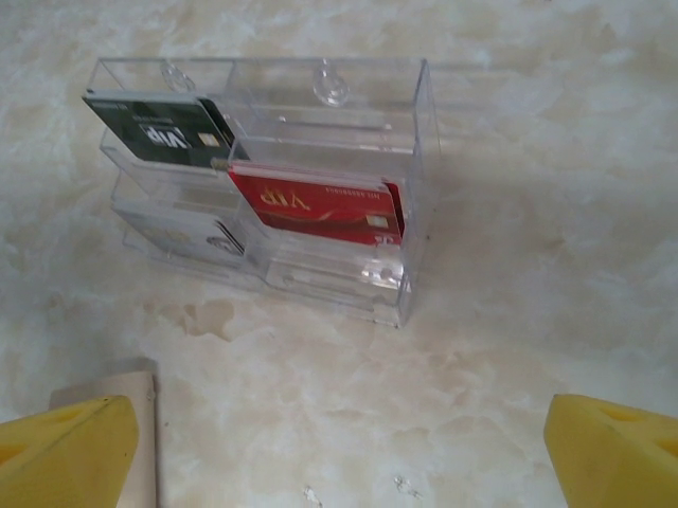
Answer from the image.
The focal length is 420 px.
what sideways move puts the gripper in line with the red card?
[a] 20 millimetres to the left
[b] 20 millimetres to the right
[a] 20 millimetres to the left
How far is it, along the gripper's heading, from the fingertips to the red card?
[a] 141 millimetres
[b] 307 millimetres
[a] 141 millimetres
